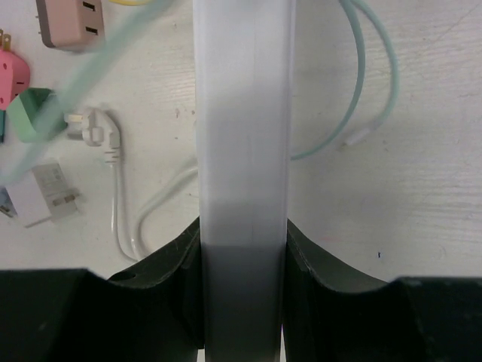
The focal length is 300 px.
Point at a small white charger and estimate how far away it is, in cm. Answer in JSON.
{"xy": [38, 197], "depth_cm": 29.3}
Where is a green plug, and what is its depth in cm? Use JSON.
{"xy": [34, 113], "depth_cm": 27.3}
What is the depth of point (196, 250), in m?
0.10
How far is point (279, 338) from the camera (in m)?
0.11
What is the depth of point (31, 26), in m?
0.28
